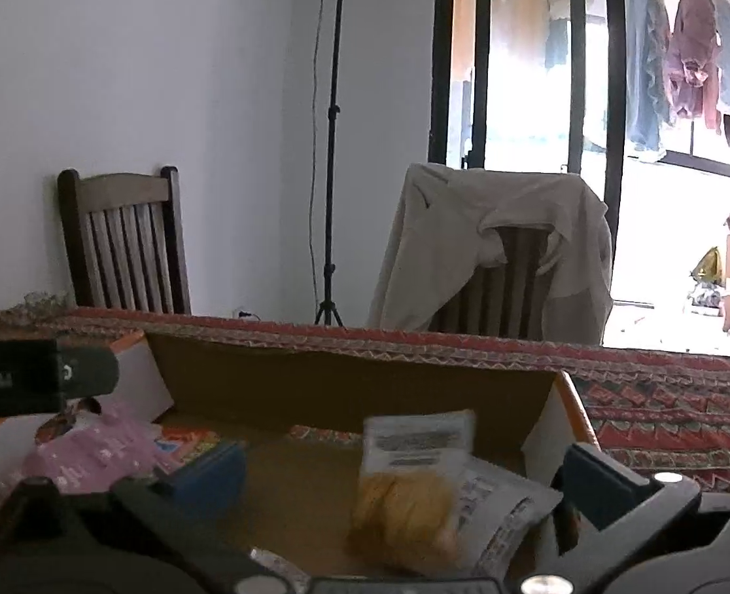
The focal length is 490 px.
What is the depth value of the spot at (112, 86) in inches? Answer in JSON.
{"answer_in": 35.9}
For this image, determine the depth of the spot at (273, 366). Measure in inches. Answer in JSON.
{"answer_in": 14.2}
Which is nearest the camera out of the spot at (254, 421) and the spot at (583, 453)? Answer in JSON.
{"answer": "spot at (583, 453)"}
